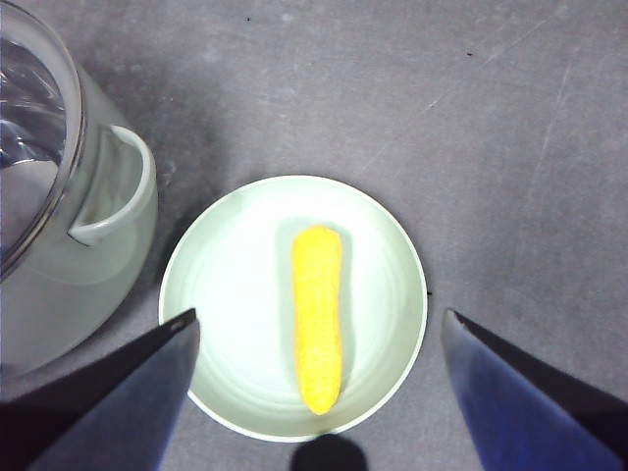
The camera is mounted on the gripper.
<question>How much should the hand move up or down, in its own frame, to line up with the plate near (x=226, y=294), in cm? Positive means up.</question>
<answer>-10.3</answer>
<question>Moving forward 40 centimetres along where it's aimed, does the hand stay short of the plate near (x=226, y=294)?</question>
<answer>no</answer>
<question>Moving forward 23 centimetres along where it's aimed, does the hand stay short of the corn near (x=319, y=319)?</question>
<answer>no</answer>
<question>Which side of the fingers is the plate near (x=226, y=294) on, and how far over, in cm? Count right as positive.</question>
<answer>-7.7</answer>
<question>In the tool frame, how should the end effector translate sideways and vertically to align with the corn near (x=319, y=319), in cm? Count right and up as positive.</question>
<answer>-0.1, -9.9</answer>
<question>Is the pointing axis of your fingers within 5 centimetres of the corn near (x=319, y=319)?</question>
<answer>no</answer>
